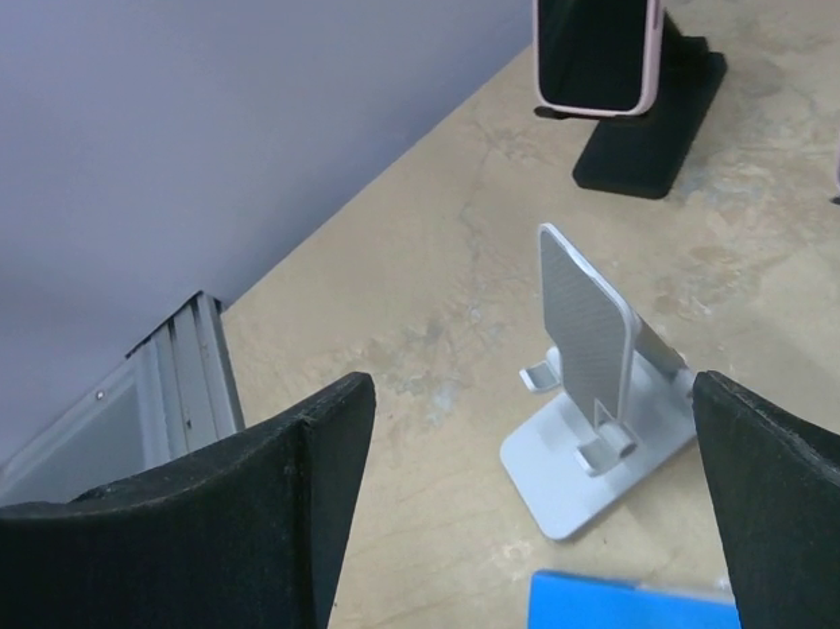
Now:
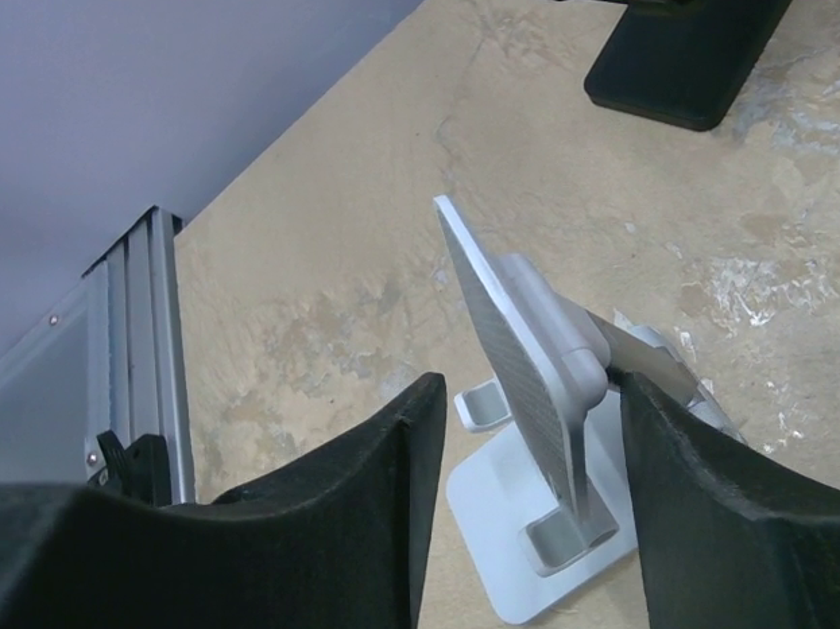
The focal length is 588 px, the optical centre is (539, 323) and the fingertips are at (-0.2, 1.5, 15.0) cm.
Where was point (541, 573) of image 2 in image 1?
[590, 473]
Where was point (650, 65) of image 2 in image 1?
[619, 158]
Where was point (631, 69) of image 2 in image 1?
[606, 161]
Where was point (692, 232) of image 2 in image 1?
[658, 262]
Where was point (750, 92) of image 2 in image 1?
[685, 173]
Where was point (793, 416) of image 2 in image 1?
[738, 365]
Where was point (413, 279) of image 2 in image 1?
[451, 318]
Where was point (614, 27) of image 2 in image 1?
[589, 136]
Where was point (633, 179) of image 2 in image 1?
[613, 233]
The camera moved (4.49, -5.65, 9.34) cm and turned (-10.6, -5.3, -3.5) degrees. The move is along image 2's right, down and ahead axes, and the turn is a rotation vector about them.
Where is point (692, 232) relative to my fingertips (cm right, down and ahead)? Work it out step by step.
In image 1: (658, 262)
Lens distortion: small
With the camera's turn undone = (658, 262) rotated by (10.6, 5.3, 3.5) degrees = (729, 155)
Disparity in y = 155 - 232 = -77 px
Pixels from centre = 155 - 323 = -168 px
Depth = (focal length * move down - pixels from centre * move ahead) / disparity = (588 * (-5.65) - (-168) * 9.34) / (-77) = (-3322.2 - (-1569.12)) / (-77) = -1753.08 / (-77) = 22.8 cm
Right of the camera = (x - centre x) * depth / focal length = (692 - 539) * 22.8 / 588 = 5.9 cm
Down from the camera = (y - centre y) * depth / focal length = (232 - 323) * 22.8 / 588 = -3.5 cm
From the fingertips = (right, down, depth) - fingertips = (5.9, -3.5, 22.8) - (-0.2, 1.5, 15.0) = (6.1, -5.0, 7.8) cm
Would the fingertips close on that exact spot? no
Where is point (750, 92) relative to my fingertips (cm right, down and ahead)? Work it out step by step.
In image 1: (685, 173)
Lens distortion: small
With the camera's turn undone = (685, 173) rotated by (10.6, 5.3, 3.5) degrees = (770, 56)
Disparity in y = 56 - 92 = -36 px
Pixels from centre = 56 - 323 = -267 px
Depth = (focal length * move down - pixels from centre * move ahead) / disparity = (588 * (-5.65) - (-267) * 9.34) / (-36) = (-3322.2 - (-2493.78)) / (-36) = -828.42 / (-36) = 23.0 cm
Right of the camera ≈ 8.4 cm
Down from the camera ≈ -9.2 cm
From the fingertips = (right, down, depth) - fingertips = (8.4, -9.2, 23.0) - (-0.2, 1.5, 15.0) = (8.6, -10.7, 8.0) cm
Would the fingertips close on that exact spot? no
